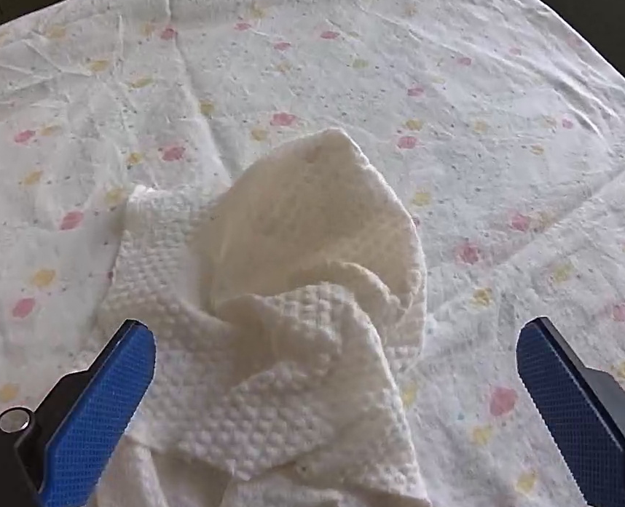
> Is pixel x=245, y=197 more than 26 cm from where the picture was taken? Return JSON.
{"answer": false}
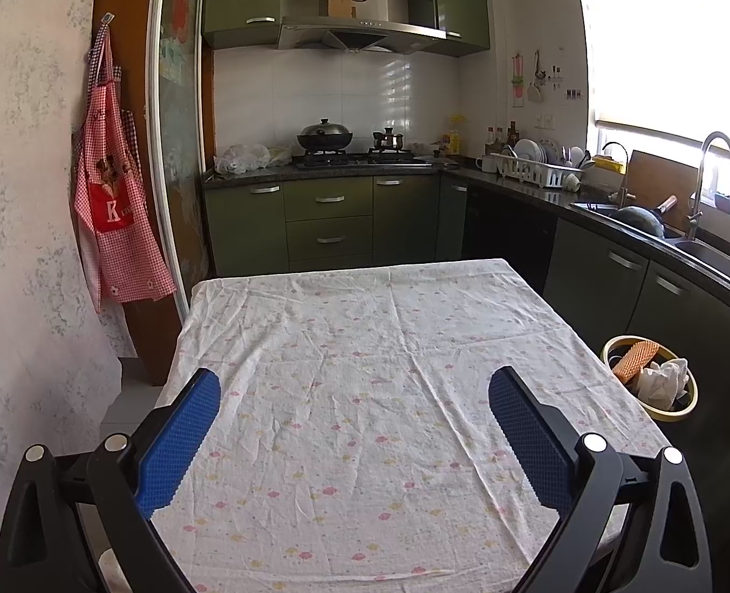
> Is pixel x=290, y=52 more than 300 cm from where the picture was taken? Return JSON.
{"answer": false}
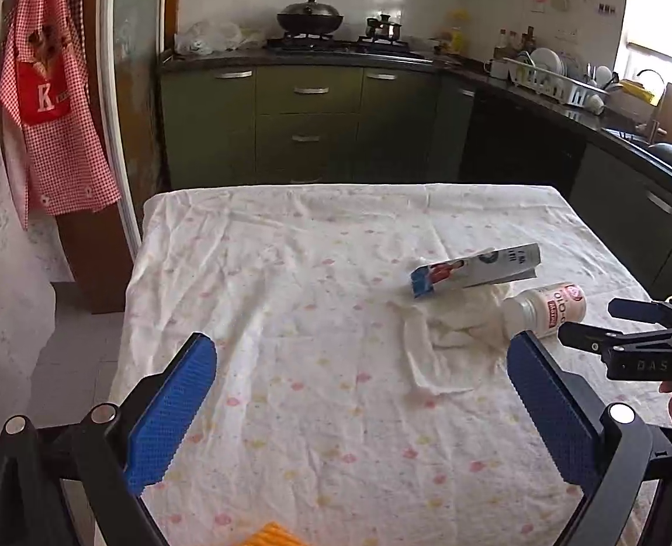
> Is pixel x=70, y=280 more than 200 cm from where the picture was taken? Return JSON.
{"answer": false}
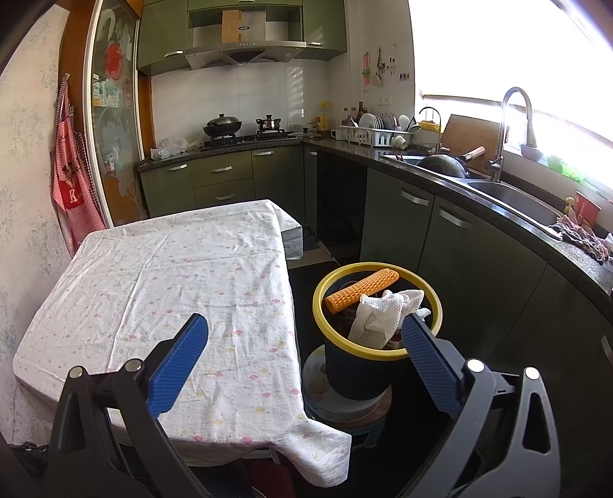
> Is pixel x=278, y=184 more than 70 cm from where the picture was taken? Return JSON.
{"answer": true}
